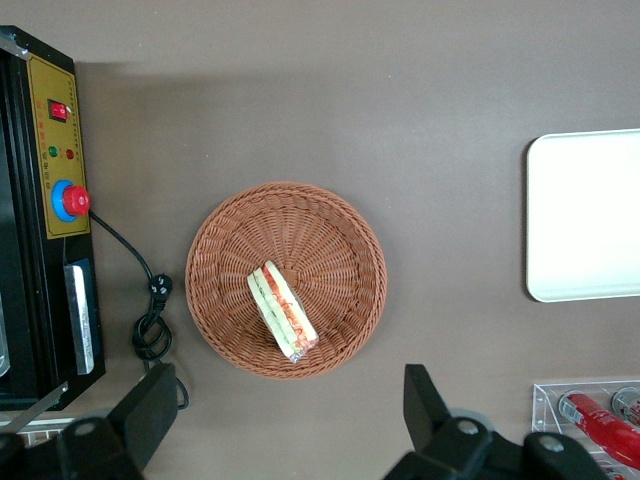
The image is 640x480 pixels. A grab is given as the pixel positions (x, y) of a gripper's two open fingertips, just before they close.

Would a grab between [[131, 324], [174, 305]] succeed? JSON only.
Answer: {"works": true}

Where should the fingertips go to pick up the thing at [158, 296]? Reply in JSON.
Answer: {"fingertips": [[135, 312], [167, 319]]}

